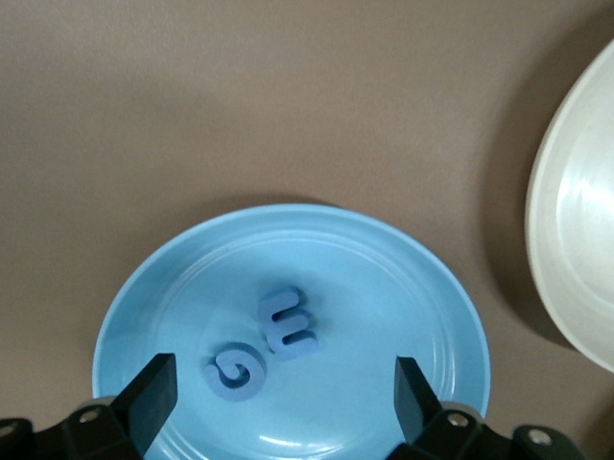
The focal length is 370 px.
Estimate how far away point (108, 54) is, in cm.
16.8
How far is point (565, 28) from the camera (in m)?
0.171
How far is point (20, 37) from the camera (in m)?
0.166
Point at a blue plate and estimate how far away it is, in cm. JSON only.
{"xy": [382, 299], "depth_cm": 19.4}
